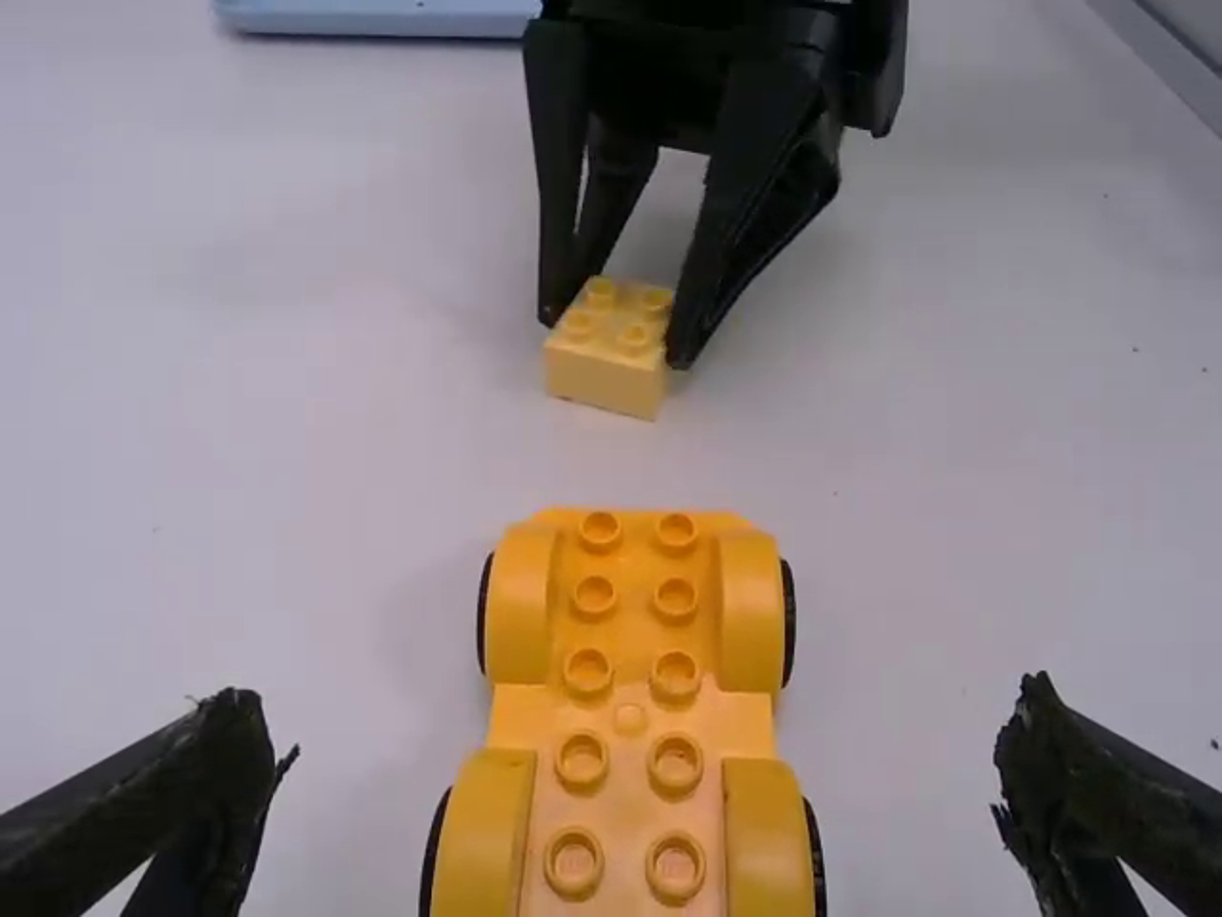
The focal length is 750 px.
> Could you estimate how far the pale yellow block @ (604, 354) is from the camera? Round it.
around 20 cm
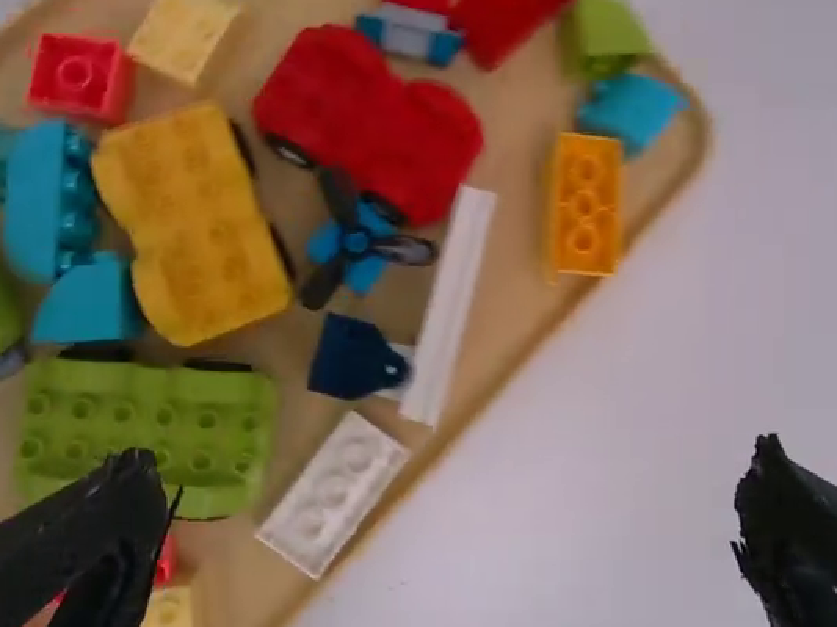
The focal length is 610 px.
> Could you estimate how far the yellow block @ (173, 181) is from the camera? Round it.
around 25 cm
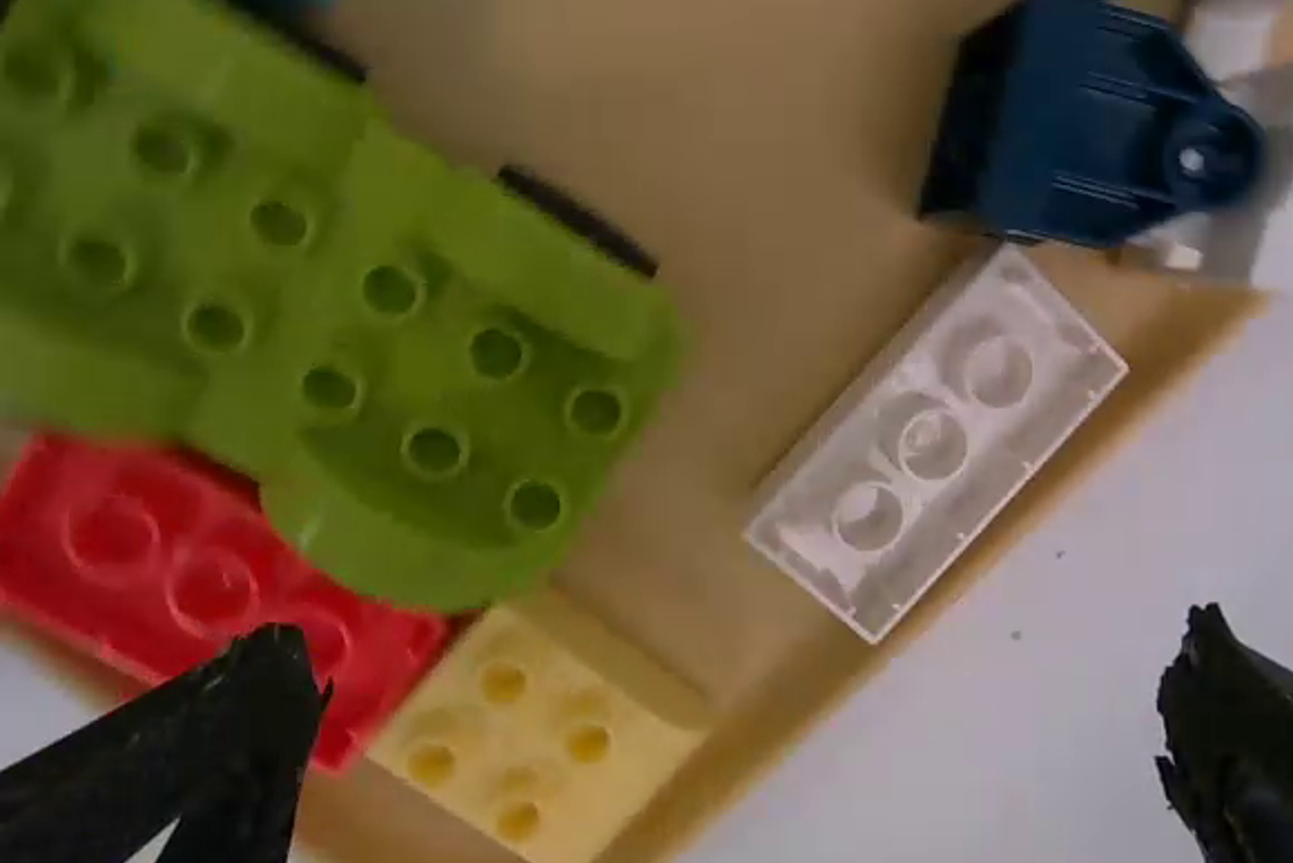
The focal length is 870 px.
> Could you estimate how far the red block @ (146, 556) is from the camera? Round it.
around 13 cm
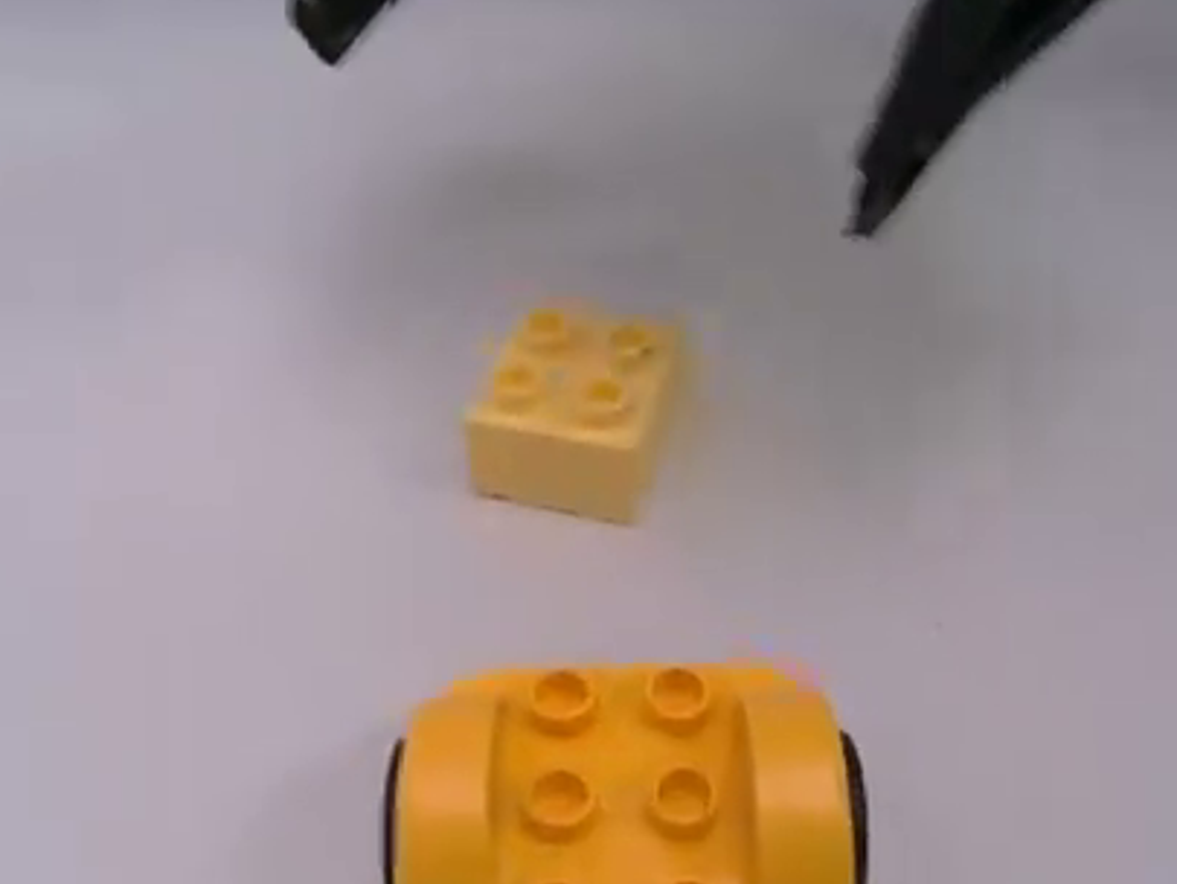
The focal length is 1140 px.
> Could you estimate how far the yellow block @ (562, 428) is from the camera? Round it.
around 20 cm
